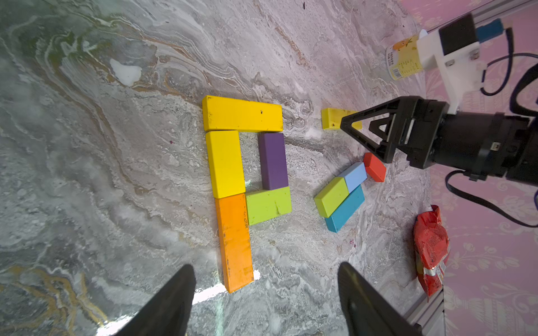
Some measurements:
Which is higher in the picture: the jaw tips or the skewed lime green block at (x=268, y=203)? The skewed lime green block at (x=268, y=203) is higher in the picture.
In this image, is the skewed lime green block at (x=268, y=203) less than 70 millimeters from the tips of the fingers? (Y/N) N
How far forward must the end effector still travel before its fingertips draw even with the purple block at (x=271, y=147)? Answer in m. Close to 0.139 meters.
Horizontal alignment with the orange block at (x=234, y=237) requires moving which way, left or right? Left, that's it.
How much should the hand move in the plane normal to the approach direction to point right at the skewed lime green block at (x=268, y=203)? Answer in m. Shift 0.002 meters right and 0.042 meters down.
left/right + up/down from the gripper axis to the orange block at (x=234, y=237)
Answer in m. You'd move 0.032 meters left and 0.056 meters down.
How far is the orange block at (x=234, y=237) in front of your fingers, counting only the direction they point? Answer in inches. 2.9 inches in the pointing direction.
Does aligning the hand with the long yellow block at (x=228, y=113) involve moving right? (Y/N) N
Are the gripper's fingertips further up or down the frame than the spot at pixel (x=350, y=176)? The gripper's fingertips are further down in the frame.
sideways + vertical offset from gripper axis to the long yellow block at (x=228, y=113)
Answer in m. Shift 0.037 meters left and 0.046 meters up.
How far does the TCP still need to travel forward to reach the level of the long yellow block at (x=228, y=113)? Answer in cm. 12.7 centimeters forward.
